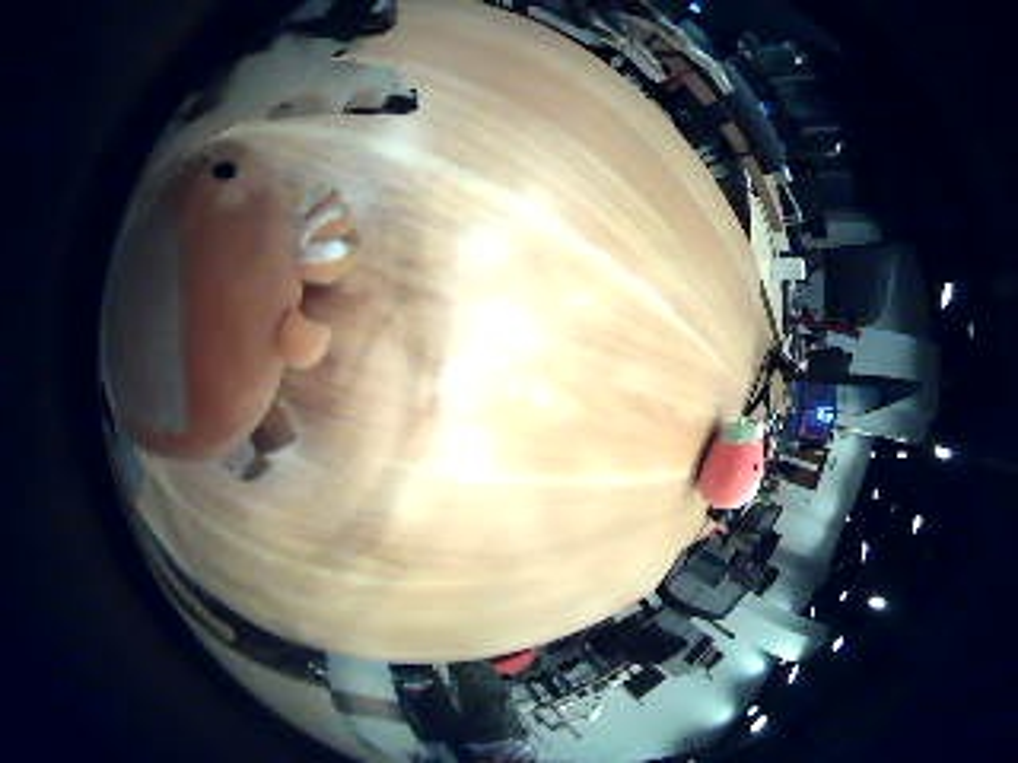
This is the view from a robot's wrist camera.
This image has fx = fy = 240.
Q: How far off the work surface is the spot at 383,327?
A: 0 mm
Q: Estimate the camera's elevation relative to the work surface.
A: 126 mm
